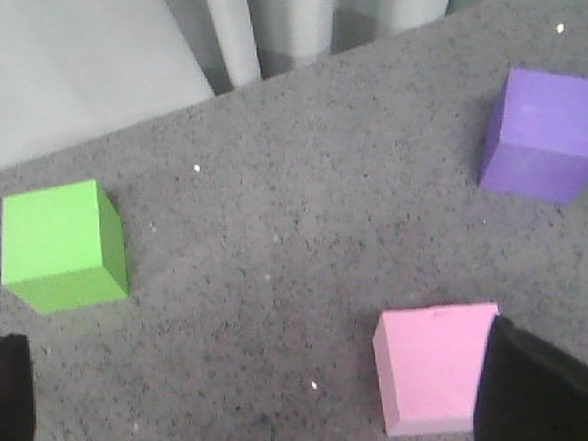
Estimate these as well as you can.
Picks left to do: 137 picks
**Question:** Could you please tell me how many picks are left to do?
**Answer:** 137 picks

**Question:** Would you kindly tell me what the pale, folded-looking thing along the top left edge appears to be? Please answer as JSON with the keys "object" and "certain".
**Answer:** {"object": "pale material with folds or upright shapes, possibly a curtain or cloth", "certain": false}

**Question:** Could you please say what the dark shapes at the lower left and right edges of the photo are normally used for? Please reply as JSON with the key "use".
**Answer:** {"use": "they look like gripper fingers, which are normally used for grasping and holding objects"}

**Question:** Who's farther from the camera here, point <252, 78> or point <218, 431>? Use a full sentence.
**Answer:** Between point <252, 78> and point <218, 431>, the greater distance from the camera belongs to point <252, 78>.

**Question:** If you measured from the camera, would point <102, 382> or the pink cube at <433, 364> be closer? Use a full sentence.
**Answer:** Comparing how far point <102, 382> and the pink cube at <433, 364> are from the camera, the nearer is the pink cube at <433, 364>.

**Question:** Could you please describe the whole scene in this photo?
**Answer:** Several plain, brightly coloured blocks are spread out on a grey, speckled surface. Pale material with folds or upright shapes runs along the top edge, and dark shapes, likely the gripper's fingers, show at the lower left and right edges.

